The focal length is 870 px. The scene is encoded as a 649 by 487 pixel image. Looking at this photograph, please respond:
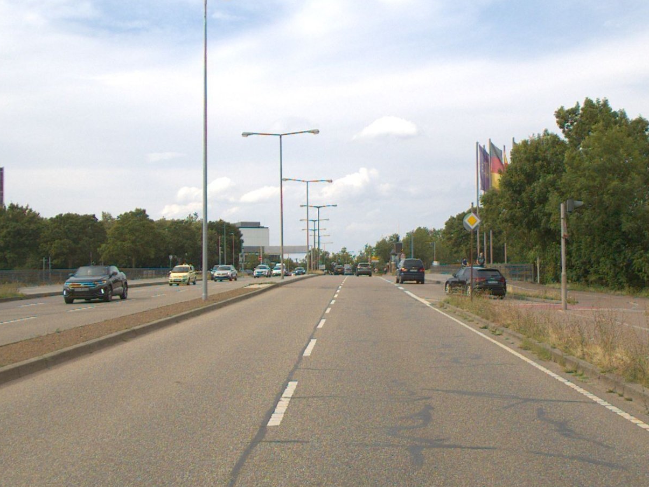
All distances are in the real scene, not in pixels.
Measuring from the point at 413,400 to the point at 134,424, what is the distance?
10.2ft

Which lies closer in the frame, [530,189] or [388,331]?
[388,331]

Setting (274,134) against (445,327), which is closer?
(445,327)

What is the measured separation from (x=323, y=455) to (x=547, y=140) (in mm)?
43080

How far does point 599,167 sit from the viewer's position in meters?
41.9

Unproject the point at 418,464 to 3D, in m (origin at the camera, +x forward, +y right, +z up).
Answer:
(6.73, 0.73, -1.64)

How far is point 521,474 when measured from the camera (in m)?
6.29

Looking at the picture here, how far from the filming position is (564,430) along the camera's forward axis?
26.3ft

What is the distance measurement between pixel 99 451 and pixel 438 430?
9.78 ft

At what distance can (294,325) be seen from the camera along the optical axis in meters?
20.6

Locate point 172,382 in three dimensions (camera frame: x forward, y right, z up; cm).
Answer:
(1114, -193, -168)

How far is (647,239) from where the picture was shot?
1632 inches

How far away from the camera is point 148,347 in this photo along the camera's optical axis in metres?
15.6

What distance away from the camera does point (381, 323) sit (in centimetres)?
2127

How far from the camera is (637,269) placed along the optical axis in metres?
43.7

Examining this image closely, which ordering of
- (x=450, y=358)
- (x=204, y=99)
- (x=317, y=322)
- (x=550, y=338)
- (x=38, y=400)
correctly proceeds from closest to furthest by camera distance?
(x=38, y=400)
(x=450, y=358)
(x=550, y=338)
(x=317, y=322)
(x=204, y=99)

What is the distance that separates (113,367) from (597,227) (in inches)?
1386

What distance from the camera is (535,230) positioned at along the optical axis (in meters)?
48.8

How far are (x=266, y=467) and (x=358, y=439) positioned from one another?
1.28 metres

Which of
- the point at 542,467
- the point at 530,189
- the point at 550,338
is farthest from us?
the point at 530,189

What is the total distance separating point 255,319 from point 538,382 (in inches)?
489

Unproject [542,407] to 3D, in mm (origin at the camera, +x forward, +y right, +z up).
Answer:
(9207, 2345, -1679)

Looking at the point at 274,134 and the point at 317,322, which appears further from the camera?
the point at 274,134
